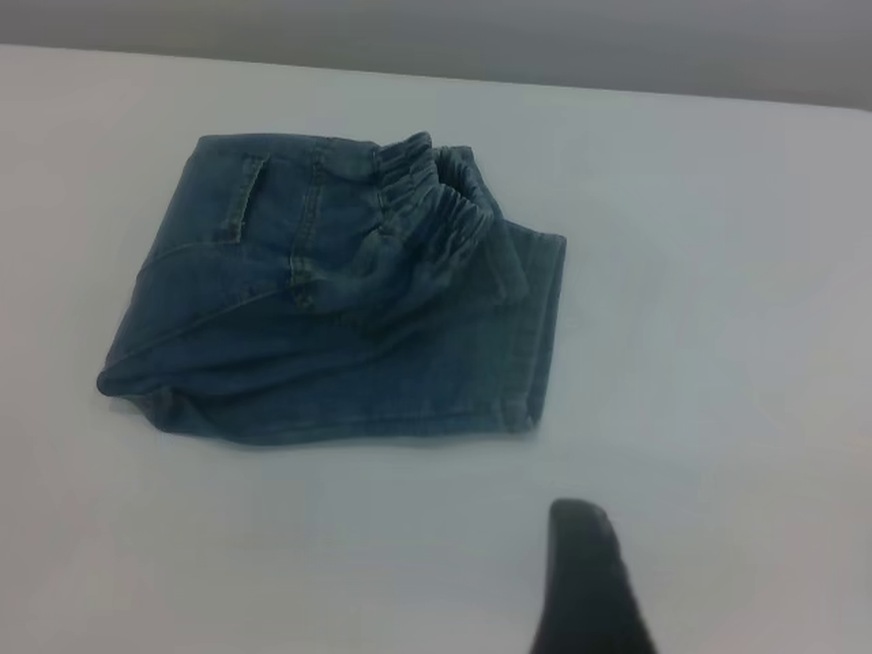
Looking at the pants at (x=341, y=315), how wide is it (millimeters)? 286 millimeters
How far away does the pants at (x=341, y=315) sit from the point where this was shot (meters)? 0.512 meters
